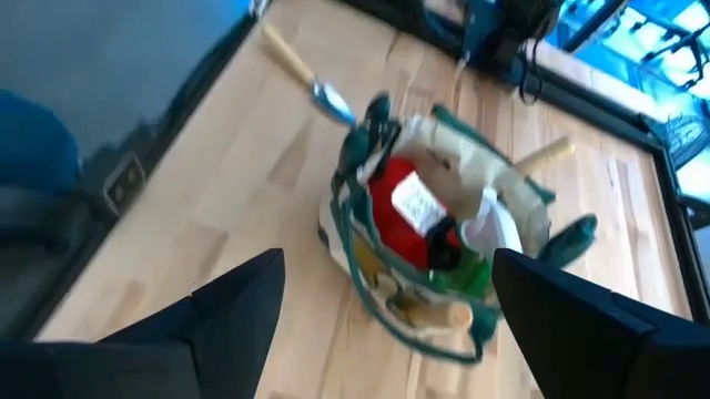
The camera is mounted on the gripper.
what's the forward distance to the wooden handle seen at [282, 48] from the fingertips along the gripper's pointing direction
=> I'd say 41.3 centimetres.
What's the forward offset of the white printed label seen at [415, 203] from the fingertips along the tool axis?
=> Roughly 14.1 centimetres ahead of the tips.
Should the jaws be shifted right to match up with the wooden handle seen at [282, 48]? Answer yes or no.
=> No.
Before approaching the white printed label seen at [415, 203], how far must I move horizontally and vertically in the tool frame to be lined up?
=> You'd move 2.7 centimetres right and 3.5 centimetres down.
